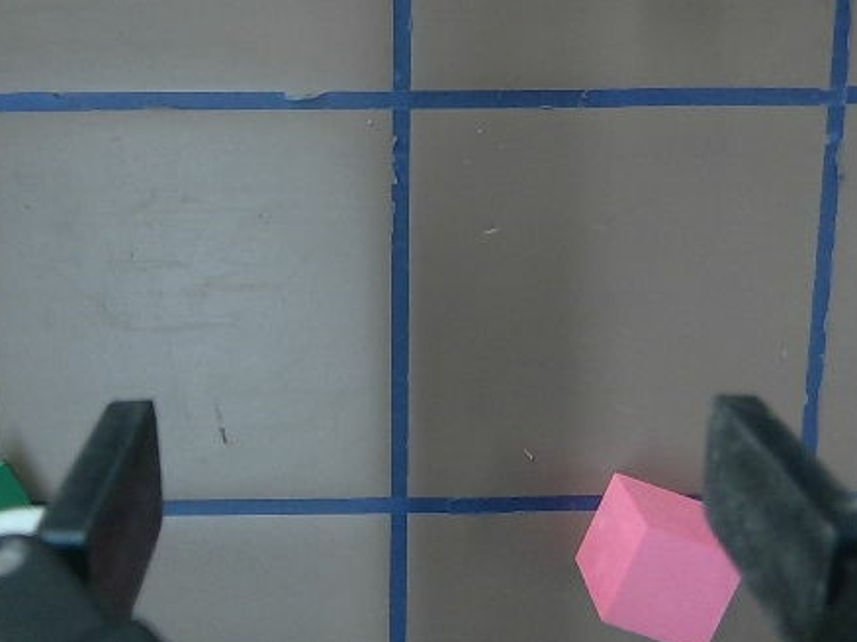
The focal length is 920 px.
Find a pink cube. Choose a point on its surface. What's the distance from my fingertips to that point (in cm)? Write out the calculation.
Where the fingertips would meet: pixel (432, 416), depth ≈ 15.9 cm
Pink cube: pixel (660, 578), depth ≈ 47.1 cm
Ahead = object depth − fingertip depth = 47.1 − 15.9 = 31.2 cm
Right of the fingertips ≈ 14.0 cm
Down from the fingertips ≈ 15.9 cm
Distance = √(ahead² + right² + down²) = √(31.2² + 14.0² + 15.9²) = 37.7 cm
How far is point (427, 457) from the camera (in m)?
0.530
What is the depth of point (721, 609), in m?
0.474
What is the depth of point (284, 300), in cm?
51.5
